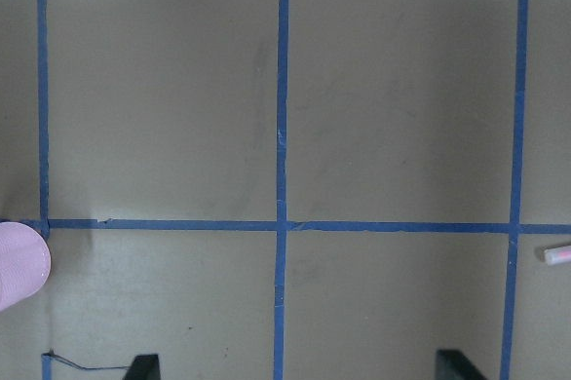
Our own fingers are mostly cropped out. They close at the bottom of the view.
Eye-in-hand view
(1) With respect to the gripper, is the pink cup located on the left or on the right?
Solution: Left.
